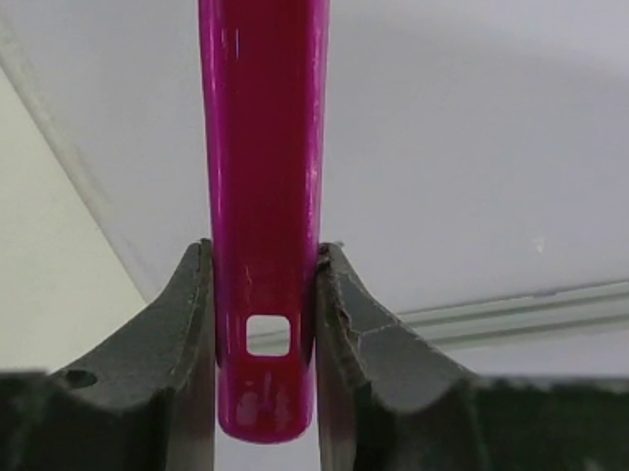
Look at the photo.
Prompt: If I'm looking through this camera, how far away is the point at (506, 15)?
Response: ~0.508m.

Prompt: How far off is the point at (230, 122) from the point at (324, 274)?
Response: ~0.035m.

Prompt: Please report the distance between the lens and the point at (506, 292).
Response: ~0.673m.

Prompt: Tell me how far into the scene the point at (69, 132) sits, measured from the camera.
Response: ~0.633m.

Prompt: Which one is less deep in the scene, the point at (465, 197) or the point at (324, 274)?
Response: The point at (324, 274).

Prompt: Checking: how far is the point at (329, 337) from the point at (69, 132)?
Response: ~0.589m.

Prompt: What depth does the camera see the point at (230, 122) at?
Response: ~0.112m.

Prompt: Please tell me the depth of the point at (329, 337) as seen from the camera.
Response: ~0.114m.

